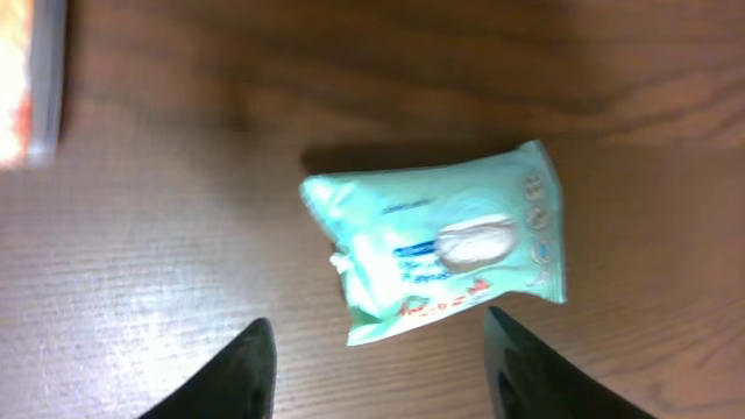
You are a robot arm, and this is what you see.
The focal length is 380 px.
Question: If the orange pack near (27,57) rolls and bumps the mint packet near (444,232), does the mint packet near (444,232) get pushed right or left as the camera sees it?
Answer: right

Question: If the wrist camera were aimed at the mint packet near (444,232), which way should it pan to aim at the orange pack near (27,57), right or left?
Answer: left

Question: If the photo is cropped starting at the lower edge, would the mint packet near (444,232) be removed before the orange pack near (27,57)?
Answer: yes

